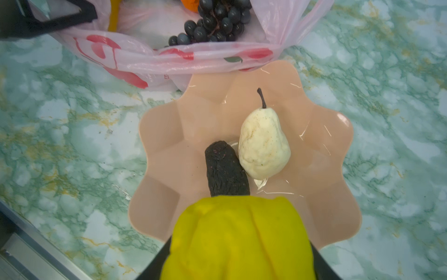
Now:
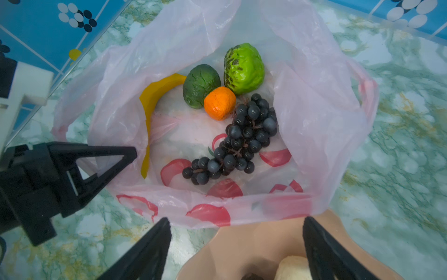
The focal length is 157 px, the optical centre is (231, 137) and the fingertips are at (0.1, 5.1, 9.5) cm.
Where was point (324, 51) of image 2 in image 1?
out of view
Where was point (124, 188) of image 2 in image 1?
[82, 31]
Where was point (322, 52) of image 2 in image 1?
out of view
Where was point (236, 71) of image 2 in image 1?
out of view
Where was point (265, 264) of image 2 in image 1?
[233, 140]
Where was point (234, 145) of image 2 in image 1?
[206, 23]
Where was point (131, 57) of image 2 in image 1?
out of view
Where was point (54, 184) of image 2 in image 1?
out of view
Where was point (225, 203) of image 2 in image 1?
[190, 47]
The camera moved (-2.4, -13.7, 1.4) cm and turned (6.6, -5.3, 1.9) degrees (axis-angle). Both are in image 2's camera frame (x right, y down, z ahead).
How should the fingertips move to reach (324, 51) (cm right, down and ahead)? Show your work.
Same point in image 1: out of view, so can't triangulate
Depth ≈ 16.6 cm
Right of the camera ≈ 9.8 cm
Down from the camera ≈ -8.4 cm
Offset = (right, down, depth) - fingertips = (9.8, -8.4, 16.6) - (0.1, 5.1, 9.5) = (9.7, -13.5, 7.1) cm
Between the fingers? no
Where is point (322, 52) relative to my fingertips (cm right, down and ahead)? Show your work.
Same point in image 1: out of view, so can't triangulate
Depth ≈ 16.7 cm
Right of the camera ≈ 9.7 cm
Down from the camera ≈ -8.4 cm
Offset = (right, down, depth) - fingertips = (9.7, -8.4, 16.7) - (0.1, 5.1, 9.5) = (9.6, -13.5, 7.2) cm
Between the fingers? no
